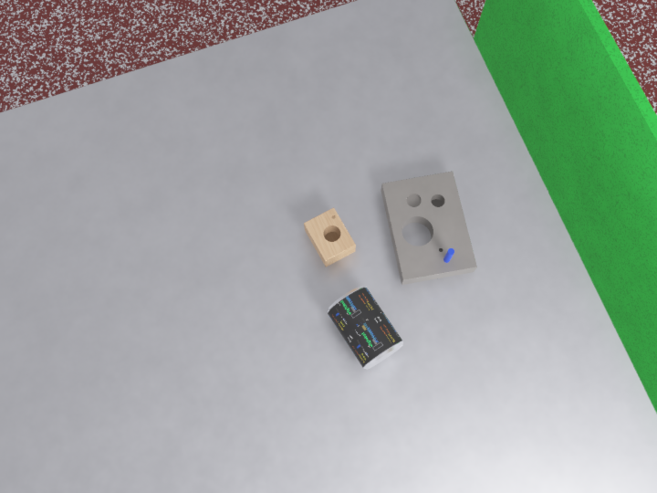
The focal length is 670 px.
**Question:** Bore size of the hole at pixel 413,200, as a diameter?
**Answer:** Approximately 2.4 centimeters

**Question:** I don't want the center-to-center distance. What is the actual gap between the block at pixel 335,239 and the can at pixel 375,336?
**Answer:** Approximately 6.7 centimeters

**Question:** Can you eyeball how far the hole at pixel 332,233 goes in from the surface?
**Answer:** Approximately 3.3 centimeters

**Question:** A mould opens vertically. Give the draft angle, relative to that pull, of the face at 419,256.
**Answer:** Approximately 90 deg

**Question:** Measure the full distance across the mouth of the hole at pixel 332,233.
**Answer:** Approximately 2.8 centimeters

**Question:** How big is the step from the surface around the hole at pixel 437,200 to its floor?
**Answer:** Approximately 2.3 centimeters

